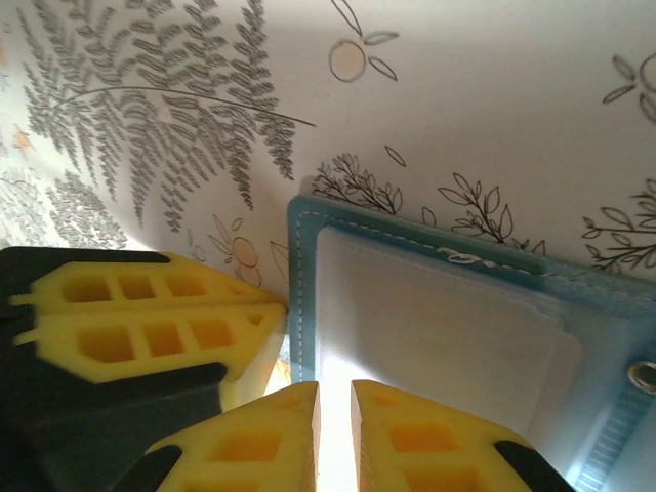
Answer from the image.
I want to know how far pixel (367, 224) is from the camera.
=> 3.6 in
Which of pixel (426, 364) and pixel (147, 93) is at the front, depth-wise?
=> Pixel (426, 364)
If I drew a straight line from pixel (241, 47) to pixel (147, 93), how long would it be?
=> 1.8 in
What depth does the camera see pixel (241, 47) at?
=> 3.8 in
